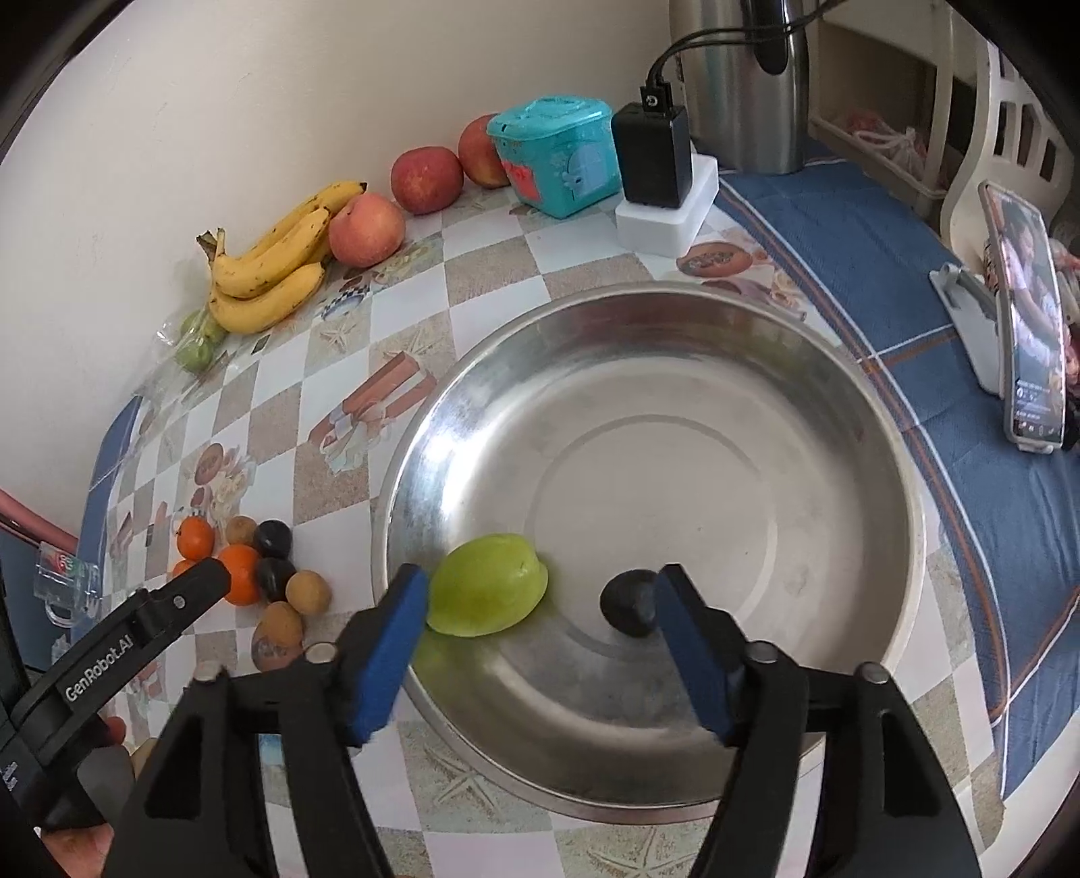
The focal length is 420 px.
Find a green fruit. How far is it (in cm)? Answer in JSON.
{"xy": [489, 583], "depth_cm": 15.4}
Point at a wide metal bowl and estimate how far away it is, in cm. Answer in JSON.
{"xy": [642, 425], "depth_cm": 20.0}
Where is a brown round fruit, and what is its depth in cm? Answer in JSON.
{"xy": [309, 592], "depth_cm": 19.2}
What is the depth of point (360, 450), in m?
0.244
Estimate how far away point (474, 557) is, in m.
0.160
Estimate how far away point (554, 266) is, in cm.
26.6
